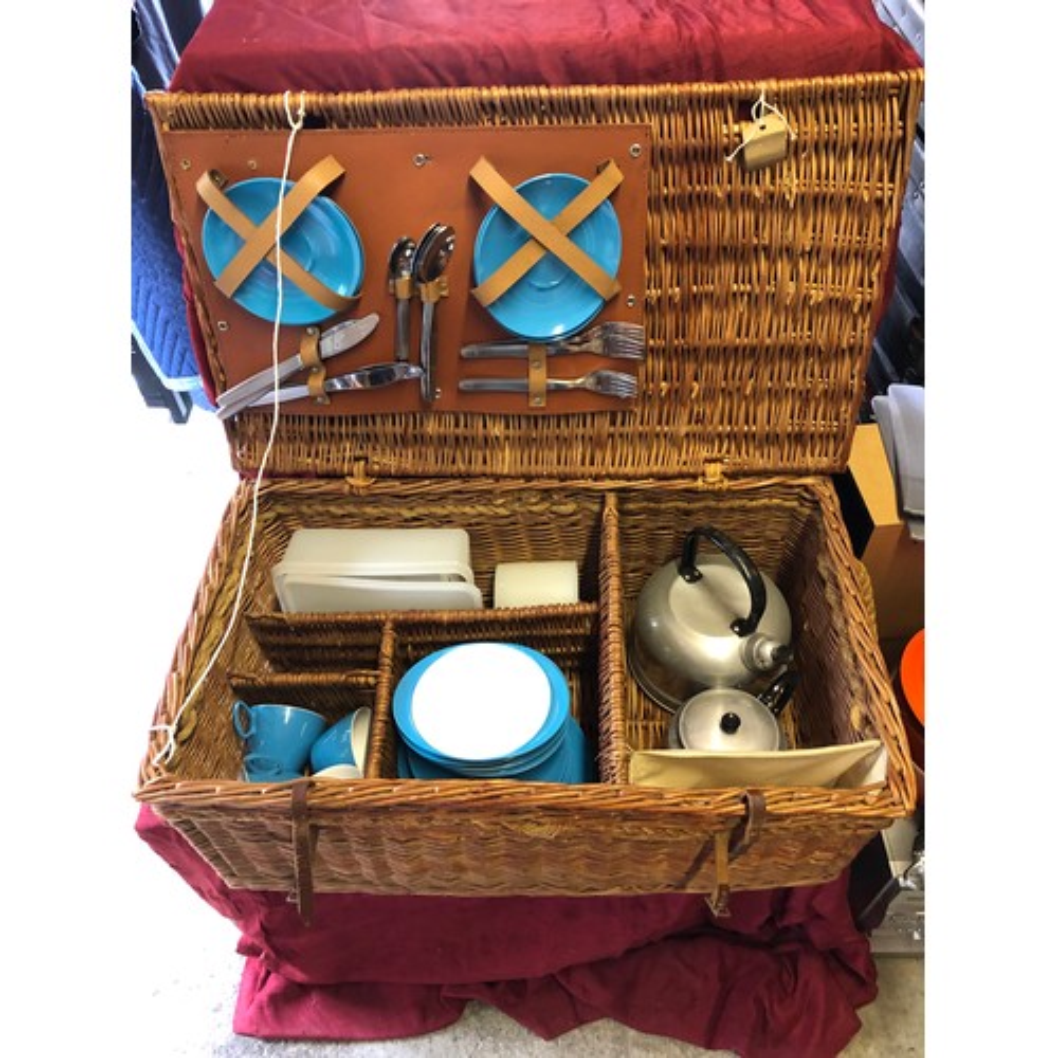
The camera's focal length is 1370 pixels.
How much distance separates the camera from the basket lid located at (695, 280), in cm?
132.9 centimetres
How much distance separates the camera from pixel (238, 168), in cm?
127.1 centimetres
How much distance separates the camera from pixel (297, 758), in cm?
139.7 centimetres
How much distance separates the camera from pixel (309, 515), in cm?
149.9 centimetres
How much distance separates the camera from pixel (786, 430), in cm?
141.7 centimetres
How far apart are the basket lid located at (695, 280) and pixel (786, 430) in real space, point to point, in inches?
7.7 inches
